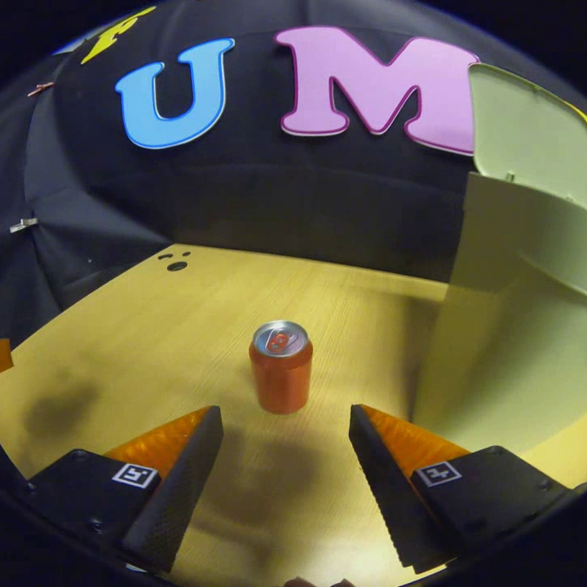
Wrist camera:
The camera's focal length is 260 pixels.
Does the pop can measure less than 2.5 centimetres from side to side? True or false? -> false
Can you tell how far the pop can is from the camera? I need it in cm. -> approx. 22.8 centimetres
